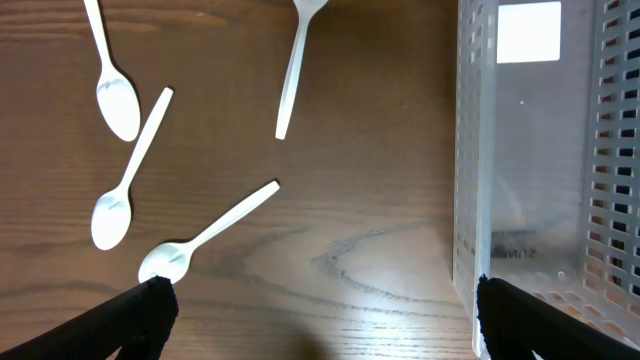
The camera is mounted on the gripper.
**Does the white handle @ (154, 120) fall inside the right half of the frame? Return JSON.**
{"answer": "no"}

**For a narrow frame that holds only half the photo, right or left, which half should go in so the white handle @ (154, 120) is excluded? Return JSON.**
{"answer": "right"}

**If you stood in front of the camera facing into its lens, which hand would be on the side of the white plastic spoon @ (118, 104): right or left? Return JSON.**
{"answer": "right"}

